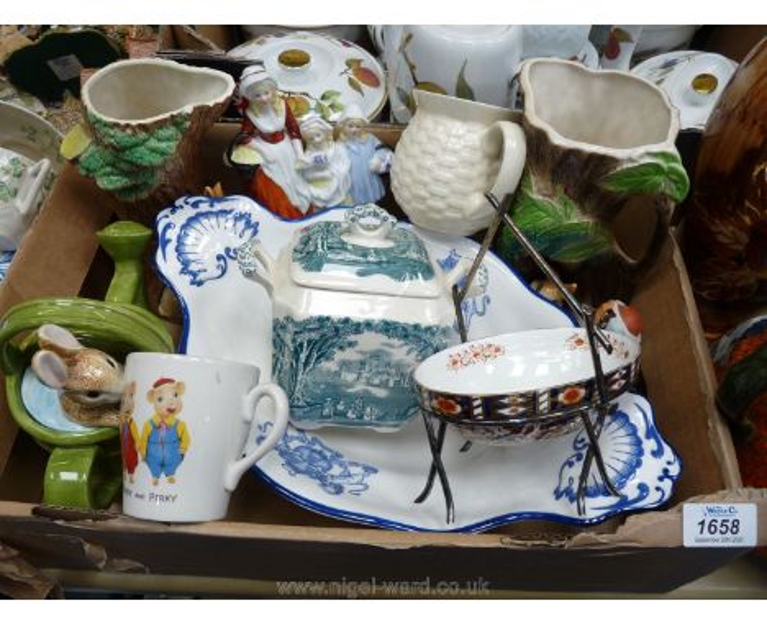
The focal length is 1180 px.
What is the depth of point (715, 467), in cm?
76.0
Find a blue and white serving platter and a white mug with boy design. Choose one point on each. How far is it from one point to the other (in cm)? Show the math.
Blue and white serving platter: pixel (402, 453), depth ≈ 81.6 cm
White mug with boy design: pixel (190, 433), depth ≈ 71.3 cm
Difference in the image plane ≈ 13.1 cm
Depth difference = 81.6 - 71.3 = 10.3 cm
Straight-line distance = sqrt(difference in the image plane^2 + depth difference^2) = sqrt(13.1^2 + 10.3^2) = 16.7 cm
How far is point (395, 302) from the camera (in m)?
0.756
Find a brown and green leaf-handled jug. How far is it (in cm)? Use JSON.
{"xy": [595, 164], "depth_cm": 76.7}
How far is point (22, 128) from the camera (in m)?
0.950
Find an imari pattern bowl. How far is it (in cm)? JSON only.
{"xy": [521, 384], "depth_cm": 68.5}
